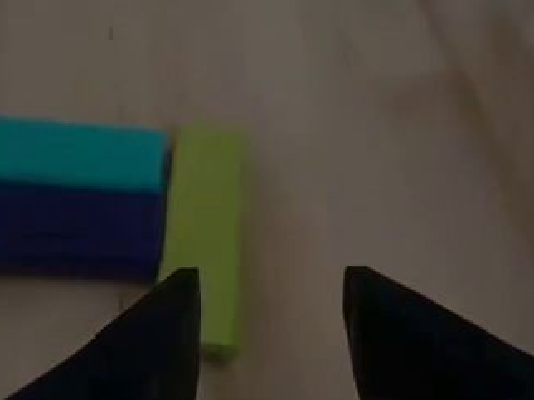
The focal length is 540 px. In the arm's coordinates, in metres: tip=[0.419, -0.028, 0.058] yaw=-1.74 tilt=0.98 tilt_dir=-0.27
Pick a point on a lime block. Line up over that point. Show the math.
Lime block: at (206, 234)
Spot straight below the gripper: (232, 376)
Gap right in the picture ≈ -0.010 m
Gap up in the picture ≈ 0.038 m
Picture right, in the arm's axes = (cos(yaw), sin(yaw)) = (cos(-1.74), sin(-1.74)) = (-0.168, -0.986)
Picture up, in the arm's axes = (-sin(yaw), cos(yaw)) = (0.986, -0.168)
Move = gap right × picture right + gap up × picture up = -0.010 × (-0.168, -0.986) + 0.038 × (0.986, -0.168) = (0.039, 0.003) m
Goal = tip + move = (0.419, -0.028) + (0.039, 0.003) = (0.458, -0.025) m
Length of the move = √(0.039² + 0.003²) = 0.039 m
Lined up before the move (within 0.02 m)? 0.039 ≥ 0.02, so no
